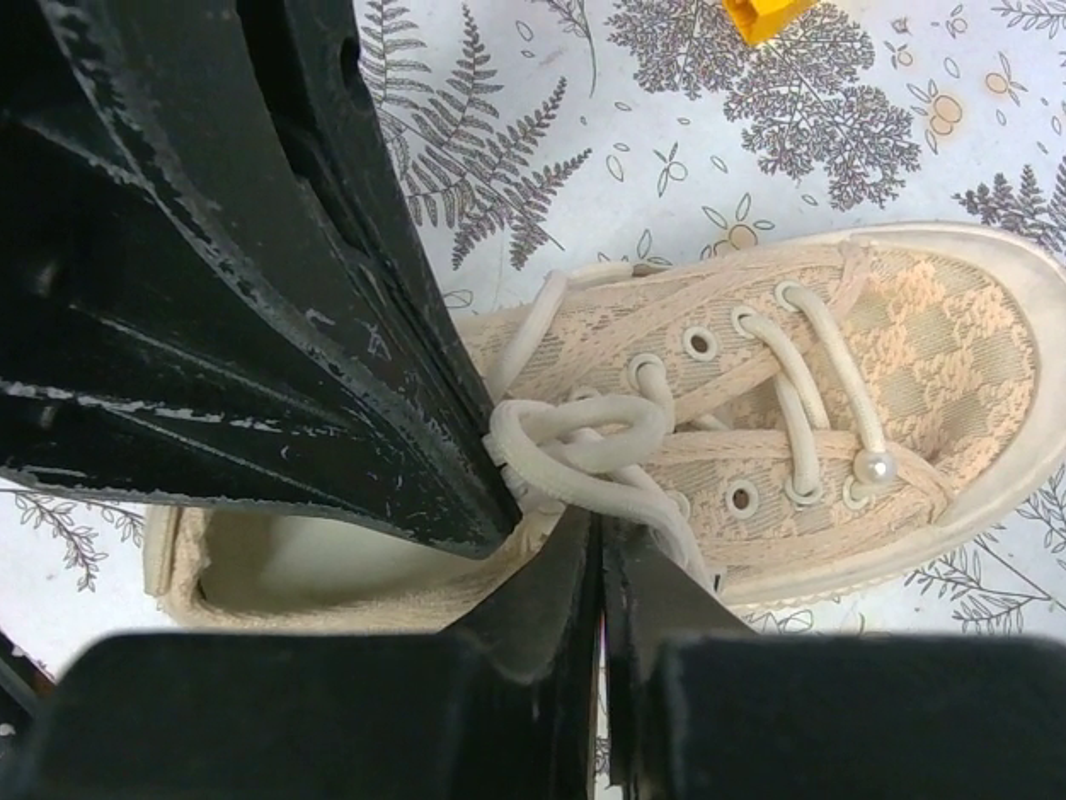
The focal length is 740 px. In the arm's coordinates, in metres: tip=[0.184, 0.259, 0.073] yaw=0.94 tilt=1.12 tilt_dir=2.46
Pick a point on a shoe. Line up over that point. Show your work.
Shoe: pixel (808, 400)
Going straight down, the gripper lands at: (582, 536)
Error right in the picture ≈ 0.049 m
Error up in the picture ≈ 0.027 m
Picture right, in the arm's axes = (cos(yaw), sin(yaw)) = (cos(0.94), sin(0.94)) = (0.590, 0.808)
Picture up, in the arm's axes = (-sin(yaw), cos(yaw)) = (-0.808, 0.590)
Move = error right * picture right + error up * picture up = 0.049 * (0.590, 0.808) + 0.027 * (-0.808, 0.590) = (0.007, 0.056) m
Goal = tip + move = (0.184, 0.259) + (0.007, 0.056) = (0.191, 0.315) m
Distance to move = sqrt(0.007^2 + 0.056^2) = 0.056 m
Lined up to begin with (within 0.02 m)? 0.056 >= 0.02, so no
